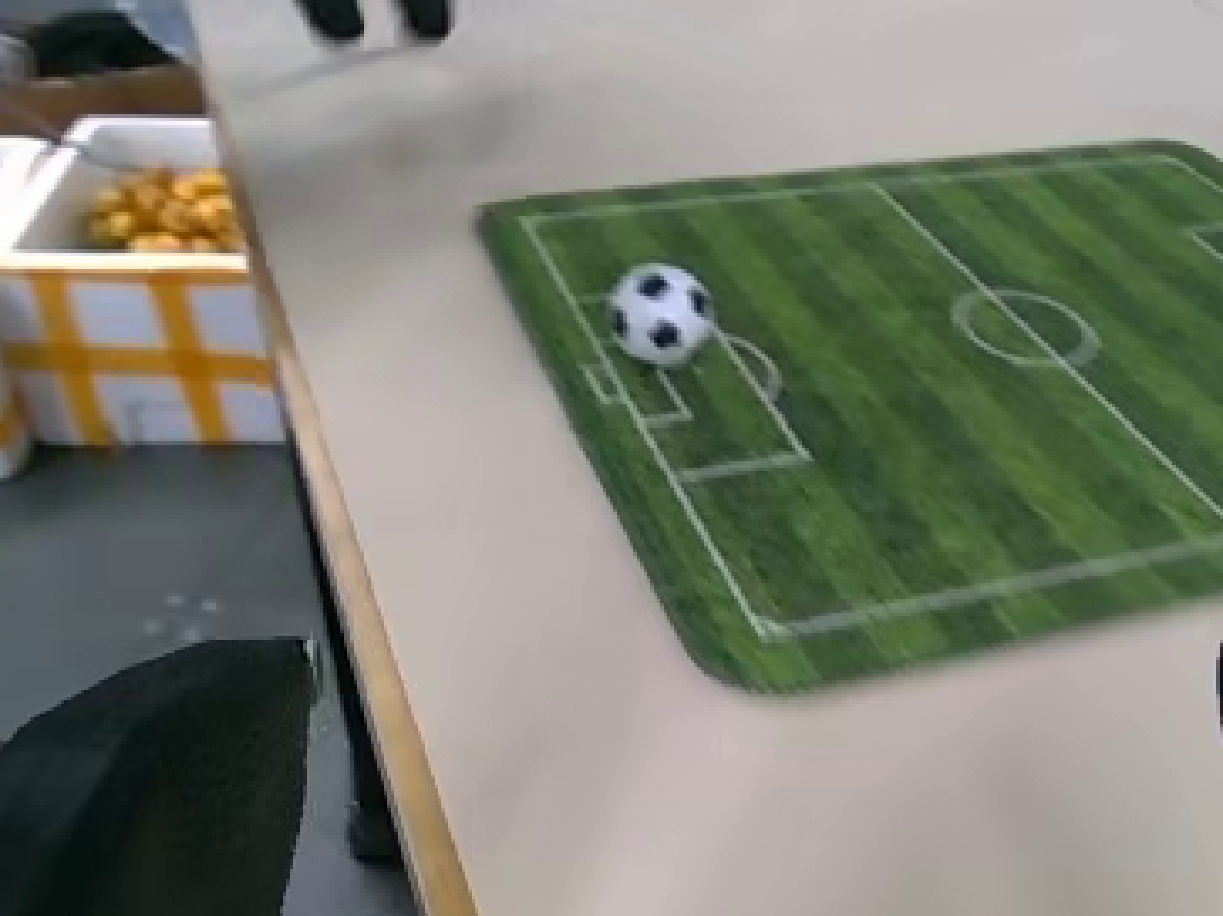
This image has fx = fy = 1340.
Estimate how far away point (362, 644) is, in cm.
23.0
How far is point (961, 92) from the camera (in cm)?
45.1
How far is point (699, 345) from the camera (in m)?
0.310
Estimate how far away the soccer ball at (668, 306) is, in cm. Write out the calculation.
True span ~ 2.2 cm
Endpoints: (624, 351), (695, 279)
Apparent span = sqrt((695 - 624)**2 + (351 - 279)**2) = 101 px
Depth = focal length * true span / apparent span = 1340 * 2.2 / 101 = 29.2 cm
